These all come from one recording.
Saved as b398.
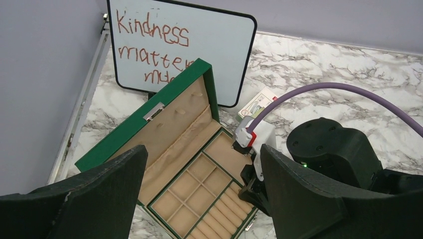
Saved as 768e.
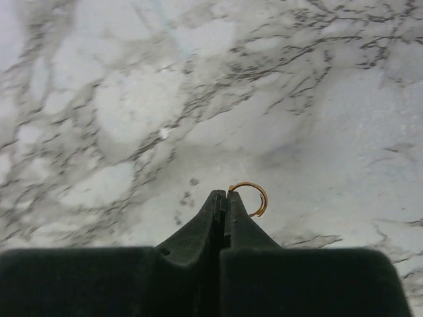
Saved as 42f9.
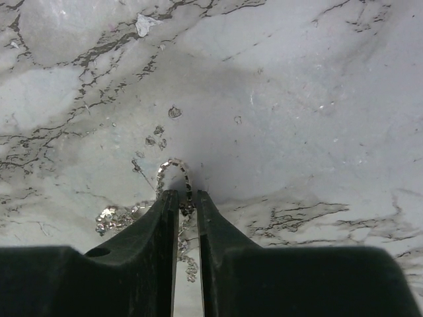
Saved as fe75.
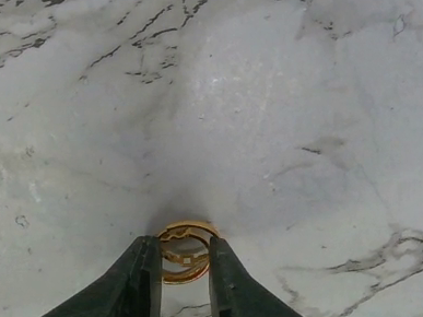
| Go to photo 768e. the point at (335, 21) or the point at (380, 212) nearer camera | The point at (335, 21). |
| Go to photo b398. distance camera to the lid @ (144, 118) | 28.4 centimetres. |
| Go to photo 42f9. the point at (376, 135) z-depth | 13.2 centimetres. |
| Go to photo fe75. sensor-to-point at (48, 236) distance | 14.5 centimetres. |
